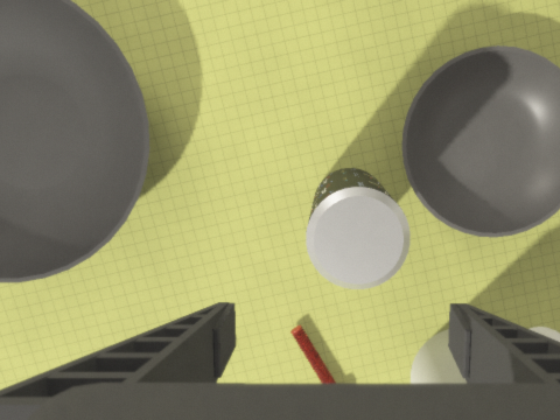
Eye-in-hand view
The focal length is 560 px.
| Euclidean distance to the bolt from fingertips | 26.2 cm. |
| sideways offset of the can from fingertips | Right: 0.7 cm. |
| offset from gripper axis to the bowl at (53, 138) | Left: 20.4 cm and up: 4.8 cm. |
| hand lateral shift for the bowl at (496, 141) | Right: 11.1 cm. |
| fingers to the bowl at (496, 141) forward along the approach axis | 24.7 cm. |
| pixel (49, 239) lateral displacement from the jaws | Left: 20.4 cm. |
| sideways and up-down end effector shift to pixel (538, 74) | Right: 13.3 cm and up: 9.2 cm. |
